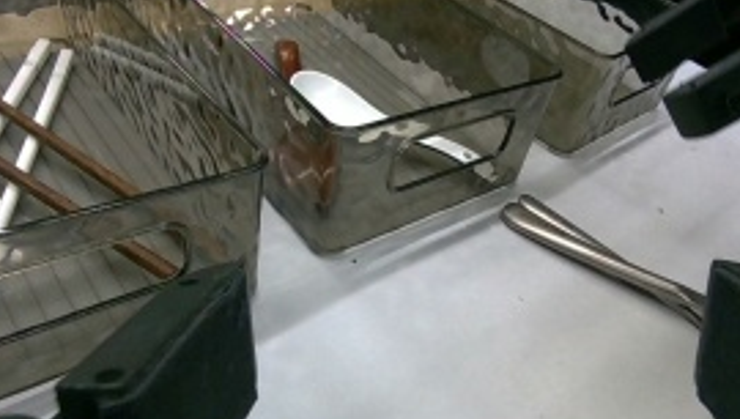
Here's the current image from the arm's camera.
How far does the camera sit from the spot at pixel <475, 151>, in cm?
approx. 37.1 centimetres

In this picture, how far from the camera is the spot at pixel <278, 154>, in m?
approx. 0.296 metres

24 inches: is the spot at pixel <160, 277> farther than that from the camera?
no

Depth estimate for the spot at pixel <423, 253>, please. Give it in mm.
approx. 312 millimetres

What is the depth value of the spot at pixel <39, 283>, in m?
approx. 0.261 metres

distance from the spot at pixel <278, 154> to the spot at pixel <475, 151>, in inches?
approx. 5.3 inches

